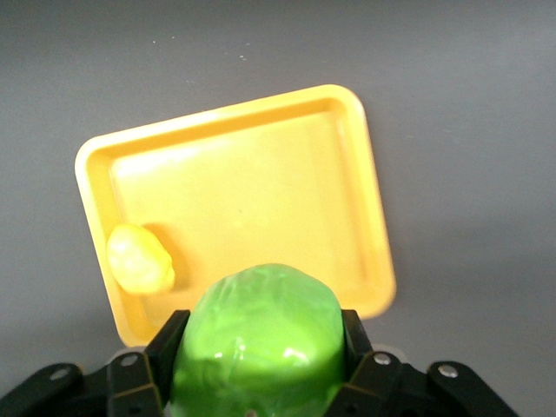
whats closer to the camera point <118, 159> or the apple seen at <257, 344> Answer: the apple seen at <257, 344>
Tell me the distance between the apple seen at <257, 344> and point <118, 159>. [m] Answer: ~0.360 meters
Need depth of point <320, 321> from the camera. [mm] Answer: ~113 millimeters
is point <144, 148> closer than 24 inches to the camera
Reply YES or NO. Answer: YES
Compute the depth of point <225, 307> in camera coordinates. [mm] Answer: ~115 millimeters
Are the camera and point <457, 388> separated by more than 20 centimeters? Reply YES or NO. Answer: NO
